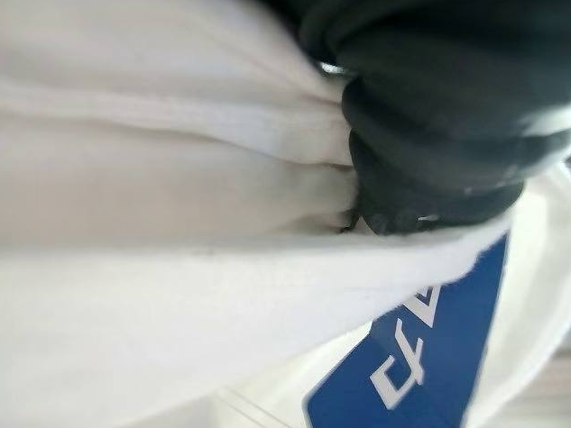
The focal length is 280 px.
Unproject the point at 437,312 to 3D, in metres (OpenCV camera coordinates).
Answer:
(0.050, 0.032, 0.090)

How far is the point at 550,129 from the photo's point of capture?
2.40 inches

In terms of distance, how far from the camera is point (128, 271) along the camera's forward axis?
0.078 metres

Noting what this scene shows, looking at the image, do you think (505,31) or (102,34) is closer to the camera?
(505,31)

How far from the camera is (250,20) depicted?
7.9 cm

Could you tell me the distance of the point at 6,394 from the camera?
7.9 centimetres

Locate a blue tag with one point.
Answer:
(421, 359)

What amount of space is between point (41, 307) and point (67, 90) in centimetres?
6.2

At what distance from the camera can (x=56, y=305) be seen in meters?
0.079

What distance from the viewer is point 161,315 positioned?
0.275 feet

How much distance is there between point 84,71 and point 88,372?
0.297ft

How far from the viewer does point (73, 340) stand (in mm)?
83

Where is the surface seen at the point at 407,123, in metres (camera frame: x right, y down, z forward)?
(0.030, -0.022, 0.071)

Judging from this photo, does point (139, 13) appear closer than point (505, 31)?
No

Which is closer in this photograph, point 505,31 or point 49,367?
point 505,31

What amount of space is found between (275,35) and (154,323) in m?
0.089

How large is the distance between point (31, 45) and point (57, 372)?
9.3 centimetres

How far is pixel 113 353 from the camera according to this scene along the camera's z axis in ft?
0.286
